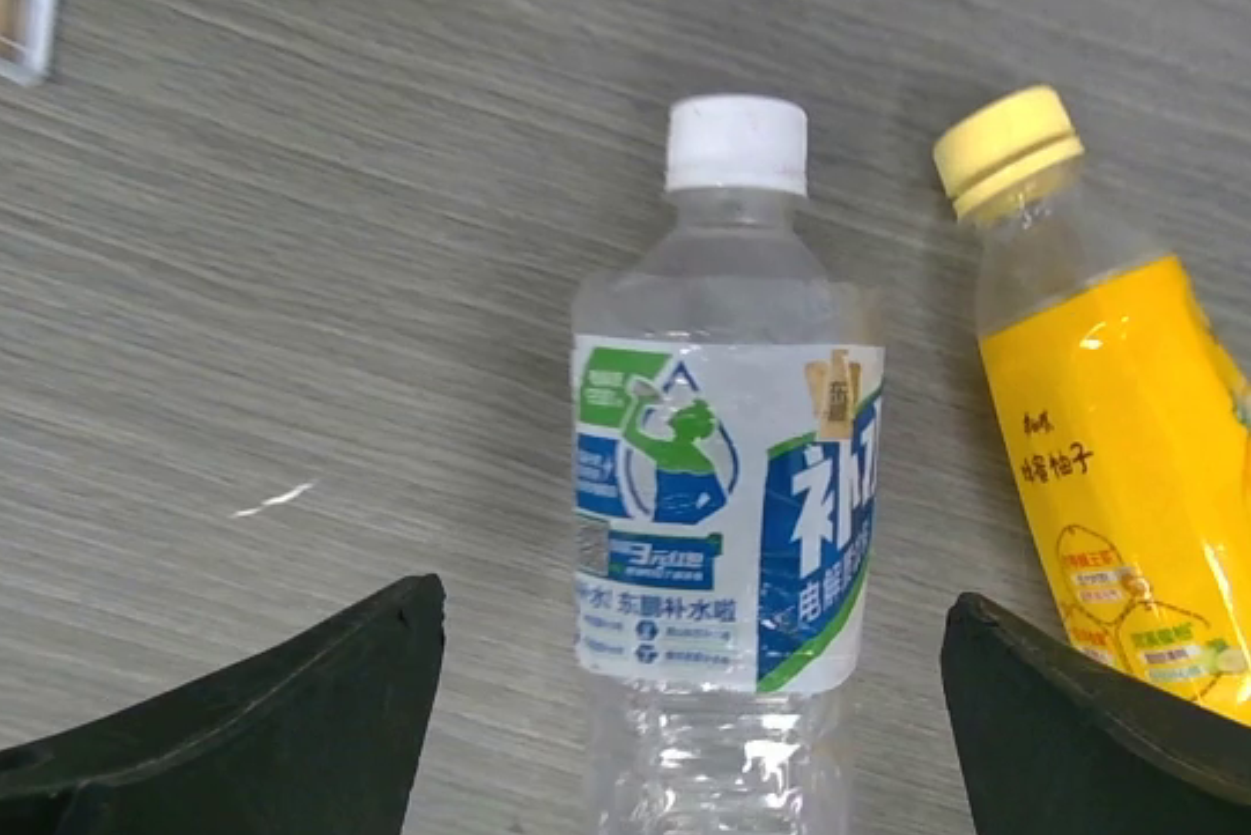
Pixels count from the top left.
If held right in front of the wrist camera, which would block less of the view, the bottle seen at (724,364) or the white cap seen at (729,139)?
the white cap
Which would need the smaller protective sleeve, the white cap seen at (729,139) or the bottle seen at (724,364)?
the white cap
